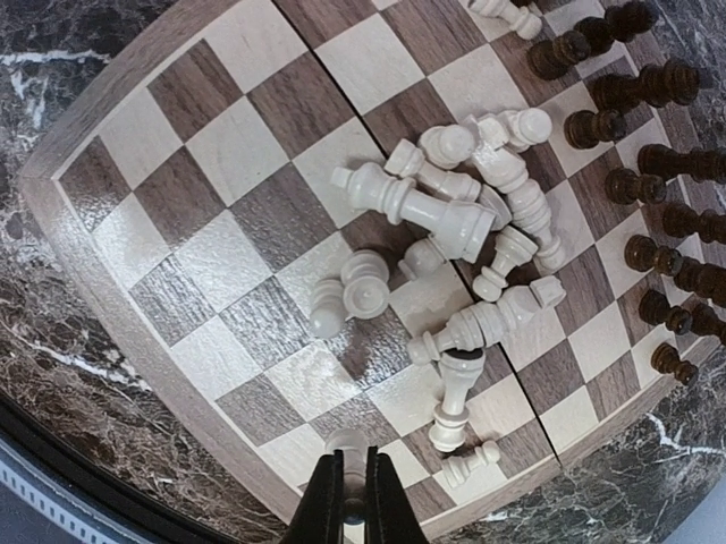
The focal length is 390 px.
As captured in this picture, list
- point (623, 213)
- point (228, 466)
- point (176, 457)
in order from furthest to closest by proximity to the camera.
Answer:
point (176, 457), point (228, 466), point (623, 213)

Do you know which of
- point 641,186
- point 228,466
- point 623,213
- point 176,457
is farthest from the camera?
point 176,457

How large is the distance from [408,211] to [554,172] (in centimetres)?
6.6

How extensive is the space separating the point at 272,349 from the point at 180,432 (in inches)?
3.84

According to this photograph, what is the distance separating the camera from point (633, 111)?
128 millimetres

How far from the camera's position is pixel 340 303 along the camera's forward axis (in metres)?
0.126

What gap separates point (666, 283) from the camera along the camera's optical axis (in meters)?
0.147

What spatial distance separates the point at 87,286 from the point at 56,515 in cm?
25.5

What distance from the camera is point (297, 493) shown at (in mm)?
174

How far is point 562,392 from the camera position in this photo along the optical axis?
0.521 feet

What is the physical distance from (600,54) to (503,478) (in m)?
0.204

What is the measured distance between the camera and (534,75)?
0.412 feet

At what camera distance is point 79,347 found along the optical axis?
0.182m

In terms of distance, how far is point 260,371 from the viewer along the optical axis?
15.5 centimetres

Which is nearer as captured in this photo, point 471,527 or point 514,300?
point 514,300

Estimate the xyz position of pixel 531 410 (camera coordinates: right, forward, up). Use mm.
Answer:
(83, 161, -64)

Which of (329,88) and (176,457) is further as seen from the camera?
(176,457)

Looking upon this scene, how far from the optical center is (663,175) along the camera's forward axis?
12.2cm

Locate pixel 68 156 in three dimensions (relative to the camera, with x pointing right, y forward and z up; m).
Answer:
(-0.123, 0.132, 0.050)

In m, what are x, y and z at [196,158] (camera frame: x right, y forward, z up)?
(-0.058, 0.134, 0.043)

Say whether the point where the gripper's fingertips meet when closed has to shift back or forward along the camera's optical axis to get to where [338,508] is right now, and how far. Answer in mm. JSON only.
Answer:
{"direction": "back", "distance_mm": 21}

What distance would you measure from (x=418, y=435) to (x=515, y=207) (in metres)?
0.107

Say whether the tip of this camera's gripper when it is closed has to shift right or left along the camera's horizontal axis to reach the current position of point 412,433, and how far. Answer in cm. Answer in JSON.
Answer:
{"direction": "right", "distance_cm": 2.6}

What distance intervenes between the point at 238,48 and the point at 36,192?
0.114 meters

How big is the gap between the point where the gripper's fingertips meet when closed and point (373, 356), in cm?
6.3

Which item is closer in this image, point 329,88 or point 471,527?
point 329,88

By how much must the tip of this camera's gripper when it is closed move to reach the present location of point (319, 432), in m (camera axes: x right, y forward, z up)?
(-0.015, 0.070, -0.019)
